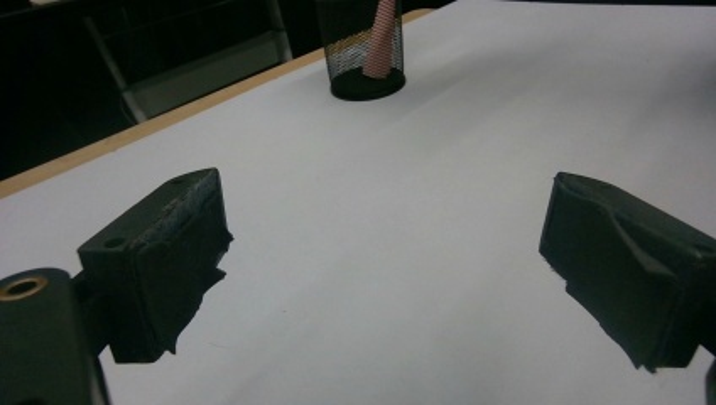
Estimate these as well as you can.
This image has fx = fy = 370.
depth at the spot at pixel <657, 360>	2.5 inches.
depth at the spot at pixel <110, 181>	12.7 inches.
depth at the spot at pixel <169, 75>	61.1 inches.
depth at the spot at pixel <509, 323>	6.6 inches.
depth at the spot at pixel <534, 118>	12.0 inches.
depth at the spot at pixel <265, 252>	8.9 inches.
